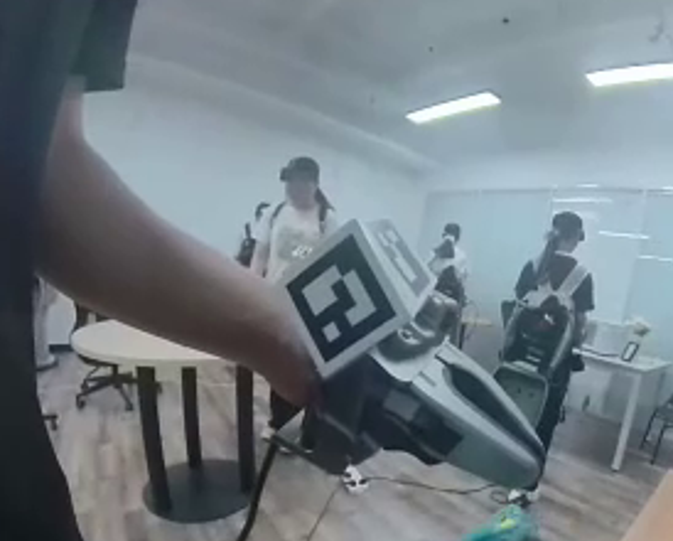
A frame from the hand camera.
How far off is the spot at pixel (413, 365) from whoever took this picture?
21.0 cm
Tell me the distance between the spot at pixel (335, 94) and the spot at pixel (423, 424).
460.6 cm
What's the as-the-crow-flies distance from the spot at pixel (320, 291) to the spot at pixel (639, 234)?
345.9 cm
